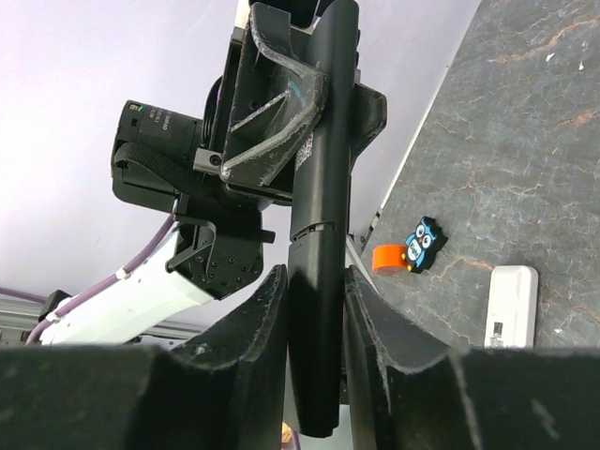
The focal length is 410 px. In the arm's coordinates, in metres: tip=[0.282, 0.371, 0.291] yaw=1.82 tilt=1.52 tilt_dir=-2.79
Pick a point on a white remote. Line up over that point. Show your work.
White remote: pixel (515, 278)
Spot straight below the gripper: right of the image
Offset right in the image: about -0.114 m
Offset up in the image: about 0.102 m
Image right, in the arm's axes = (cos(yaw), sin(yaw)) = (cos(1.82), sin(1.82)) = (-0.247, 0.969)
Image up, in the arm's axes = (-sin(yaw), cos(yaw)) = (-0.969, -0.247)
Move = offset right * image right + offset up * image up = -0.114 * (-0.247, 0.969) + 0.102 * (-0.969, -0.247) = (-0.071, -0.136) m
Target = tip + move = (0.282, 0.371) + (-0.071, -0.136) = (0.211, 0.235) m
Distance to move = sqrt((-0.071)^2 + (-0.136)^2) = 0.153 m
Lined up before moving (within 0.02 m)? 0.153 >= 0.02, so no
